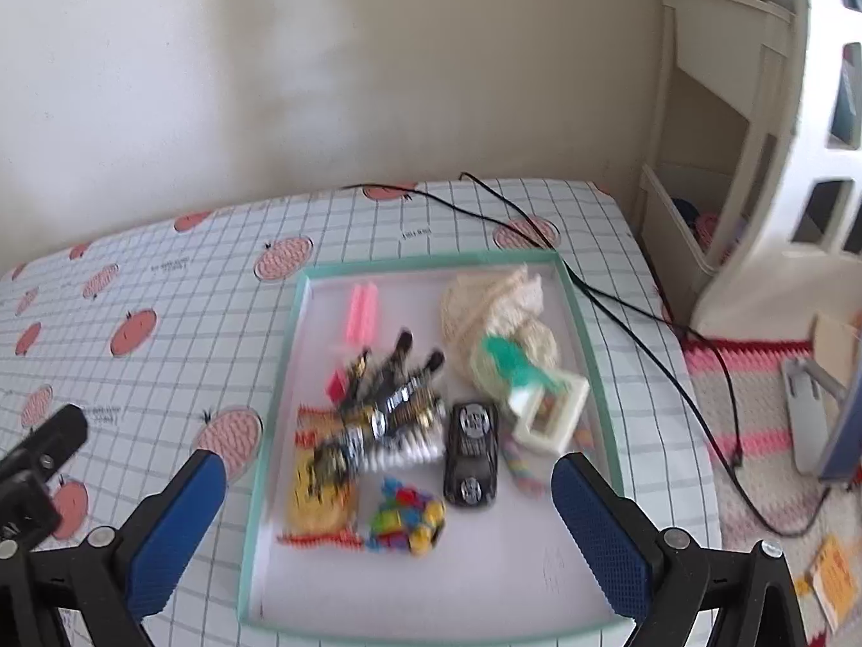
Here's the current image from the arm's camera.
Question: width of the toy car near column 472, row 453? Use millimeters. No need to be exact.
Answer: 33

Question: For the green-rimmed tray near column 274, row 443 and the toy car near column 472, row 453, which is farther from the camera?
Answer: green-rimmed tray

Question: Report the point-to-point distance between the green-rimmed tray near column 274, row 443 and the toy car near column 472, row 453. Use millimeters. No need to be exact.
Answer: 145

